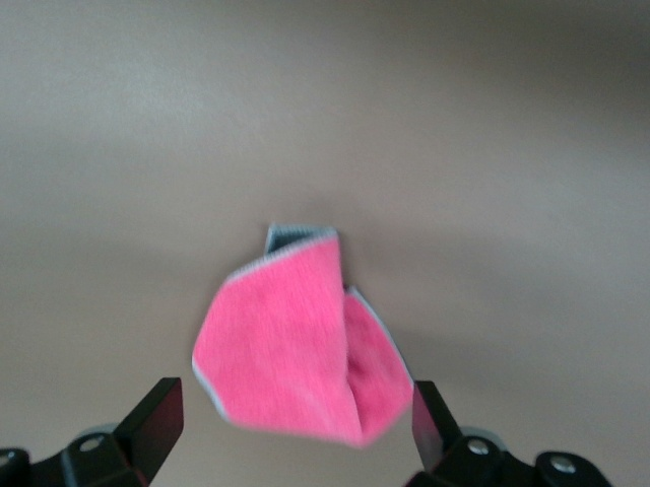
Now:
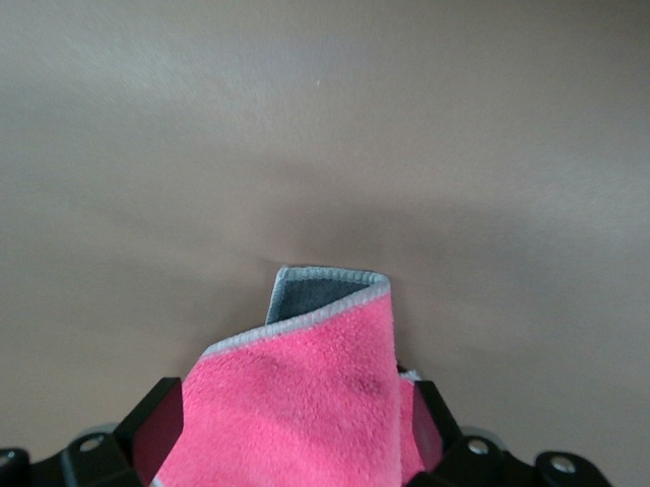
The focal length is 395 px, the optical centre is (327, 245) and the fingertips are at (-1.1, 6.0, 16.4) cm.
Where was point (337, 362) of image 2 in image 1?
[306, 277]
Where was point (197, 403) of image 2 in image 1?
[222, 315]
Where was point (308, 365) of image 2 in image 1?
[289, 281]
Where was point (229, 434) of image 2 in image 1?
[242, 333]
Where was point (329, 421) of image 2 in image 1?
[302, 315]
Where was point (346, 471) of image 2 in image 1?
[314, 345]
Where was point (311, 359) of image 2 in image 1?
[291, 277]
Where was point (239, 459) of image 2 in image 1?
[248, 349]
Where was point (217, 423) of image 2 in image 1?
[235, 327]
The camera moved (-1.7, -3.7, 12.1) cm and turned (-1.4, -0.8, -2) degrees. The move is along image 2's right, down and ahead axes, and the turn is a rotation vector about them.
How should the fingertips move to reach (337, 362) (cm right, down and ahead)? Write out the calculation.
In image 1: (306, 277)
Lens distortion: small
With the camera's turn undone = (306, 277) rotated by (1.4, 0.8, 2) degrees = (311, 267)
Disparity in y = 267 − 362 = -95 px
Pixels from centre = 267 − 245 = 22 px
Depth = (focal length × move down − pixels from centre × move ahead) ÷ disparity = (395 × (-3.7) − 22 × 12.1) ÷ (-95) = (-1461.5 − 266.2) ÷ (-95) = -1727.7 ÷ (-95) = 18.2 cm
Right of the camera = (x − centre x) × depth ÷ focal length = (337 − 327) × 18.2 ÷ 395 = 0.5 cm
Down from the camera = (y − centre y) × depth ÷ focal length = (362 − 245) × 18.2 ÷ 395 = 5.4 cm
Offset = (right, down, depth) − fingertips = (0.5, 5.4, 18.2) − (-1.1, 6.0, 16.4) = (1.6, -0.6, 1.8) cm
Between the fingers? no
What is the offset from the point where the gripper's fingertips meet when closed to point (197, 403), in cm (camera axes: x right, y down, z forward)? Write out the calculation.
In image 1: (222, 315)
Lens distortion: small
With the camera's turn undone = (222, 315) rotated by (1.4, 0.8, 2) degrees = (226, 301)
Disparity in y = 301 − 403 = -102 px
Pixels from centre = 301 − 245 = 56 px
Depth = (focal length × move down − pixels from centre × move ahead) ÷ disparity = (395 × (-3.7) − 56 × 12.1) ÷ (-102) = (-1461.5 − 677.6) ÷ (-102) = -2139.1 ÷ (-102) = 21.0 cm
Right of the camera = (x − centre x) × depth ÷ focal length = (197 − 327) × 21.0 ÷ 395 = -6.9 cm
Down from the camera = (y − centre y) × depth ÷ focal length = (403 − 245) × 21.0 ÷ 395 = 8.4 cm
Offset = (right, down, depth) − fingertips = (-6.9, 8.4, 21.0) − (-1.1, 6.0, 16.4) = (-5.8, 2.4, 4.6) cm
Between the fingers? no
